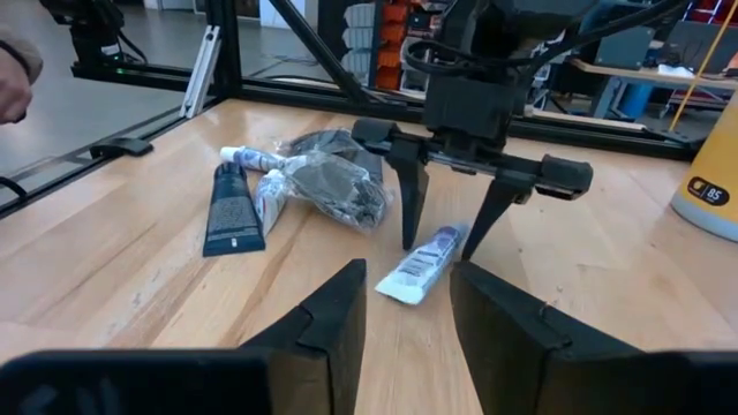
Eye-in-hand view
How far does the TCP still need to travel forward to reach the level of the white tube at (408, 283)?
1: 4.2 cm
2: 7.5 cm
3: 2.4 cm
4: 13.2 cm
4: 13.2 cm
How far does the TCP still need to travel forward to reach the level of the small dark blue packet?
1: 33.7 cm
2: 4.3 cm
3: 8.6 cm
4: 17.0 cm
4: 17.0 cm
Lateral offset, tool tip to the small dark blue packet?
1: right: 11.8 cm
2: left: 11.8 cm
2: left: 11.8 cm
